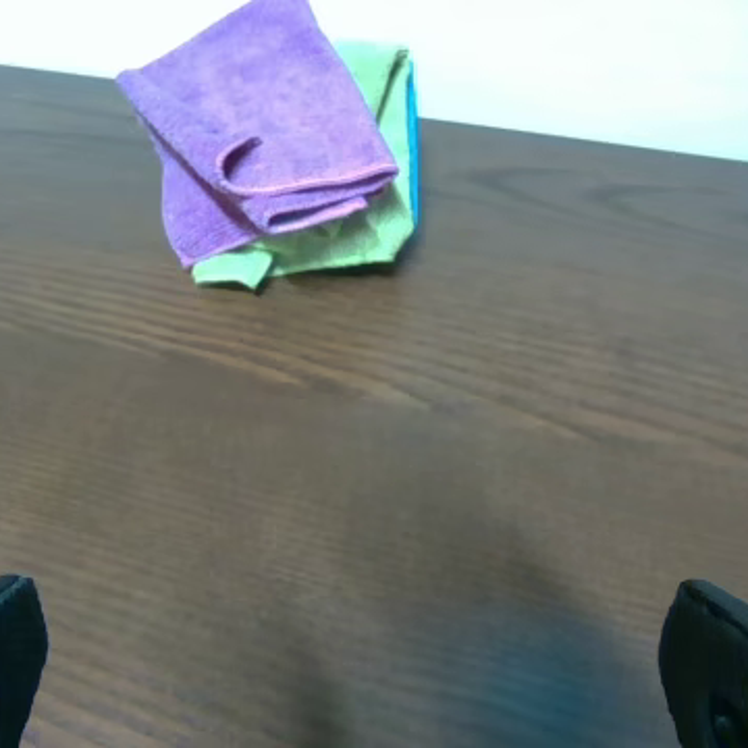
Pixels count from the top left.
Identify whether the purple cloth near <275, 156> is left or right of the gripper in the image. left
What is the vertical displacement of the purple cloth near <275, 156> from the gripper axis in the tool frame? up: 2.1cm
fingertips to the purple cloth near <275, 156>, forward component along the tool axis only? approx. 28.3cm
